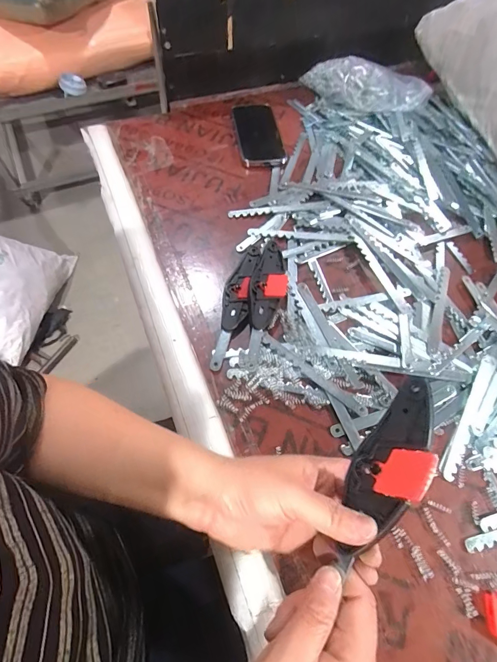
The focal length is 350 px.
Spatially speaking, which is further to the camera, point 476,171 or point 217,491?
point 476,171

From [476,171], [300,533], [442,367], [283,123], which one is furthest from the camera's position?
[283,123]

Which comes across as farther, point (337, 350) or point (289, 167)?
point (289, 167)

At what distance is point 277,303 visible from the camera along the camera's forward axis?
428mm

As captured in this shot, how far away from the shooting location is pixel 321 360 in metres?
0.402

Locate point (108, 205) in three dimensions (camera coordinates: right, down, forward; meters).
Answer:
(-0.199, -0.178, 0.500)

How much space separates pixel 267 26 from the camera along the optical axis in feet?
1.850

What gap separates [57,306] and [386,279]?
1148 mm

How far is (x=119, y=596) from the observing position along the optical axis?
33.9 cm

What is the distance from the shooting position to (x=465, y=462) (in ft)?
1.188

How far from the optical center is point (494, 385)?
0.395 m

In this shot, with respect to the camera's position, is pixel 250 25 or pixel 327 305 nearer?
pixel 327 305

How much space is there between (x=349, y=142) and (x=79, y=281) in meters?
1.083

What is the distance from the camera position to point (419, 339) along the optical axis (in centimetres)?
42.0

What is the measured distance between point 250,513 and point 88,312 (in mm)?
1154

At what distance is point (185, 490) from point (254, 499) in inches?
2.11

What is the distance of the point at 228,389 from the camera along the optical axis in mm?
390

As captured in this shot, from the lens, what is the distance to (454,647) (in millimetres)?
296

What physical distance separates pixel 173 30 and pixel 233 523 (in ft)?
2.193

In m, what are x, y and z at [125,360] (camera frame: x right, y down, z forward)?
(-0.409, 0.099, 1.169)

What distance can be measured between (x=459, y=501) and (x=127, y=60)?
1546 millimetres

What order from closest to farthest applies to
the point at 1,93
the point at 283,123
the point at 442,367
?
the point at 442,367, the point at 283,123, the point at 1,93

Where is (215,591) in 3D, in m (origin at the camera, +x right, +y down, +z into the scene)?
(-0.040, 0.319, 0.431)
